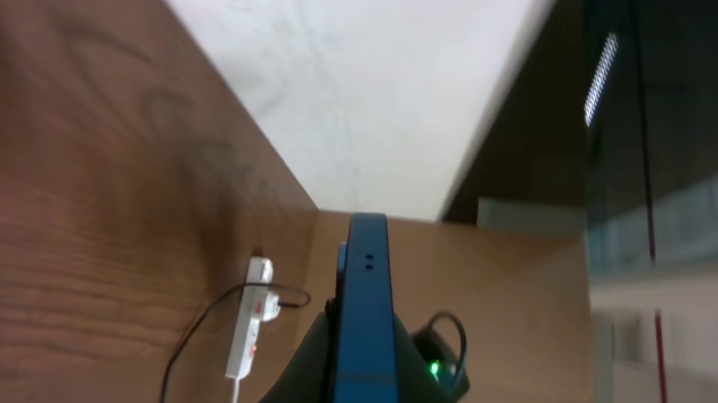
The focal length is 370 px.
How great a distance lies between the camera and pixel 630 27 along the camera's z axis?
2.446 metres

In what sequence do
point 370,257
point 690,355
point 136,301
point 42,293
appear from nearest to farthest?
1. point 370,257
2. point 42,293
3. point 136,301
4. point 690,355

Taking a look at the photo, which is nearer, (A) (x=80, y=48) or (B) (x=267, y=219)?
(A) (x=80, y=48)

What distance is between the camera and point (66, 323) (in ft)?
1.007

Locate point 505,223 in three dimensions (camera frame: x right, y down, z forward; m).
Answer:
(0.413, 0.062, 1.039)

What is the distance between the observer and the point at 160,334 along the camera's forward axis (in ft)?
1.425

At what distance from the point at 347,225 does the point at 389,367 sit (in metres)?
1.072

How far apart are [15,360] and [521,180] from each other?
0.862 meters

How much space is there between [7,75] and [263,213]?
488 millimetres

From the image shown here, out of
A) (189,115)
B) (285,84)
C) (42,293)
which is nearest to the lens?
(42,293)

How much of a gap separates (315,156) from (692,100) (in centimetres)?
278.9

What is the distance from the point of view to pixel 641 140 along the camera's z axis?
8.898 feet

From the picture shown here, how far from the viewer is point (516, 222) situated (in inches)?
40.77

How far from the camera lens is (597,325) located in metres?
2.924

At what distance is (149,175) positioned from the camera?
0.387 metres

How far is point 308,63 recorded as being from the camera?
45.0 centimetres

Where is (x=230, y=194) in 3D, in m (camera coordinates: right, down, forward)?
(-0.198, -0.012, 0.573)

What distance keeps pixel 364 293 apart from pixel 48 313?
0.330m

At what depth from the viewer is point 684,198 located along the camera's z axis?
8.756 feet

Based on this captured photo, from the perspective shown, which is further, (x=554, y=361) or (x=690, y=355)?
(x=690, y=355)

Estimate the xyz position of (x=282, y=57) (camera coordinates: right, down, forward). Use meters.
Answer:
(-0.093, -0.175, 0.448)

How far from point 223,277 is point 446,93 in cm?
42.9

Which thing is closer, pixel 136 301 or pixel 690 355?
pixel 136 301
